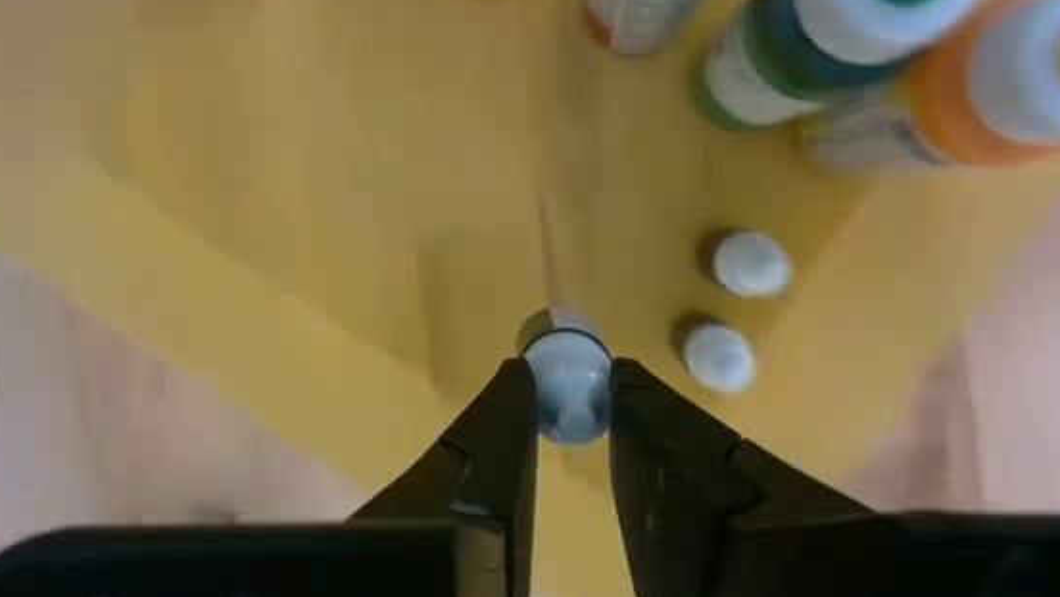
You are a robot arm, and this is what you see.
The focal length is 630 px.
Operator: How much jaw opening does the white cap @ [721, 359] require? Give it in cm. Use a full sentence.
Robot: A gripper closing on the white cap @ [721, 359] needs an opening of about 2.0 centimeters.
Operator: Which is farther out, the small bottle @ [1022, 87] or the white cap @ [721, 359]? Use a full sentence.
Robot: Comparing how far the small bottle @ [1022, 87] and the white cap @ [721, 359] are from the camera, the farther is the white cap.
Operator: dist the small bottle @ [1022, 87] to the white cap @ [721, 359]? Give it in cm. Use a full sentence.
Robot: Going straight from the small bottle @ [1022, 87] to the white cap @ [721, 359] covers 8.9 centimeters.
